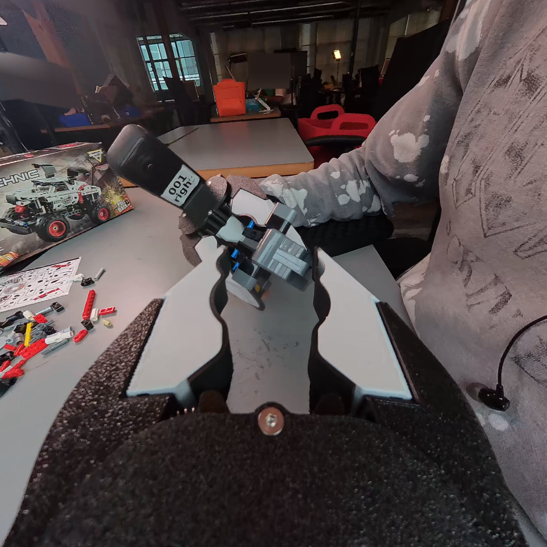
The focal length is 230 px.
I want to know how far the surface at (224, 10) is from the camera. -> It's 4.37 m away.
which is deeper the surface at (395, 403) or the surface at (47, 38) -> the surface at (47, 38)
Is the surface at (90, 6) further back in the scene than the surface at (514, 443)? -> yes
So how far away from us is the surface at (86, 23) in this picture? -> Its depth is about 3.10 m.
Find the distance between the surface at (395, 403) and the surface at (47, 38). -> I'd say 4.77 m.
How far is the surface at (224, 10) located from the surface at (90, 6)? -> About 2.43 m.
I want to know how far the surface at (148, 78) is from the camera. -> That's 3.91 m.
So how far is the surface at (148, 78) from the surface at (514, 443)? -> That's roughly 5.59 m.
